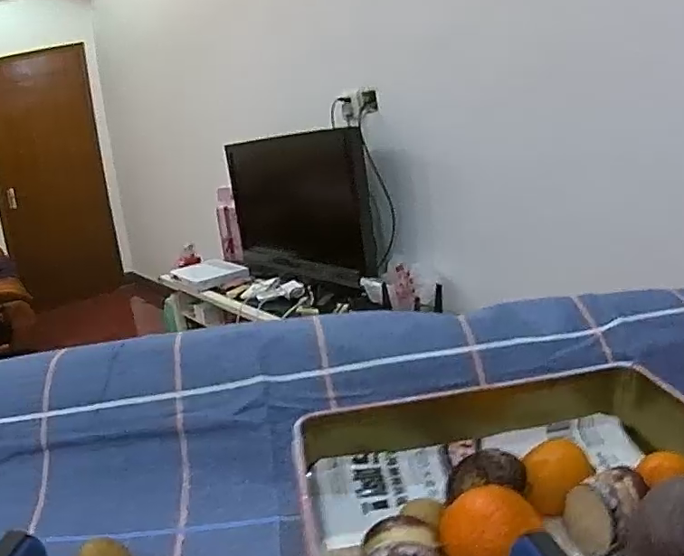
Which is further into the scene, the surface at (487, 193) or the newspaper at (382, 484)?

The surface at (487, 193) is deeper.

